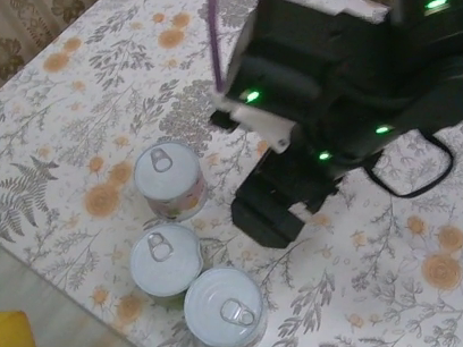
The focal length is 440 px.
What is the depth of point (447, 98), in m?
0.220
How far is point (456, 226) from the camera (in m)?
0.491
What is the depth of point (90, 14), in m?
0.731
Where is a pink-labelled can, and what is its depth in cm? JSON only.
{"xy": [169, 180], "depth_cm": 48.5}
